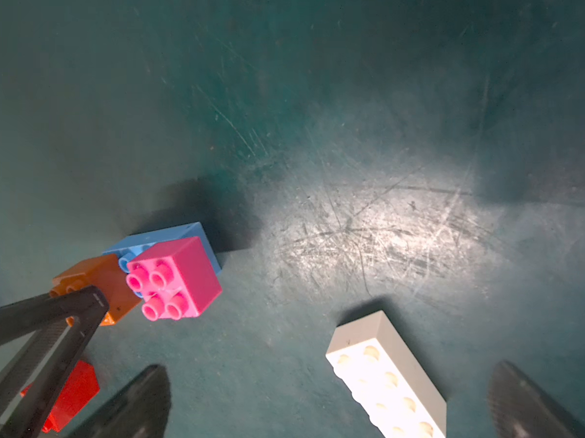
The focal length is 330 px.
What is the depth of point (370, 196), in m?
0.150
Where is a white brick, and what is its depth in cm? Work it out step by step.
Position in the image: (388, 383)
Opposite edges: (359, 404), (419, 364)
Apparent span = √((419 − 359)² + (404 − 364)²) = 72 px
Physical span ≈ 3.7 cm
Depth = focal length × physical span ÷ apparent span = 330 × 3.7 ÷ 72 = 17.0 cm
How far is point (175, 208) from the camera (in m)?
0.192
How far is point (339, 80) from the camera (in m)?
0.136
